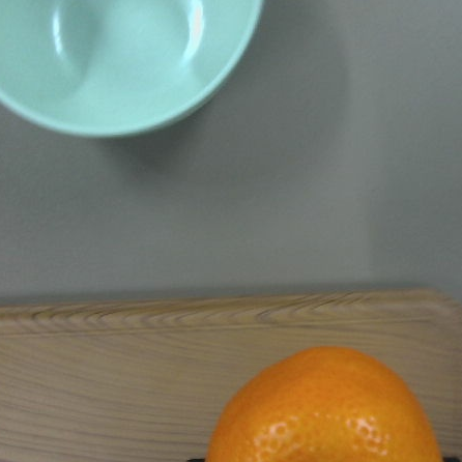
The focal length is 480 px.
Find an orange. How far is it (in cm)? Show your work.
Location: (329, 405)
Opposite edges: (227, 404), (419, 404)
Span in pixels = 419 − 227 = 192 px
Actual span ≈ 6.3 cm
Distance = focal length × actual span / span in pixels = 480 × 6.3 / 192 = 15.8 cm
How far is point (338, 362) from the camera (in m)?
0.161
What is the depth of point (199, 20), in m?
0.258
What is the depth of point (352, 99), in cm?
27.3
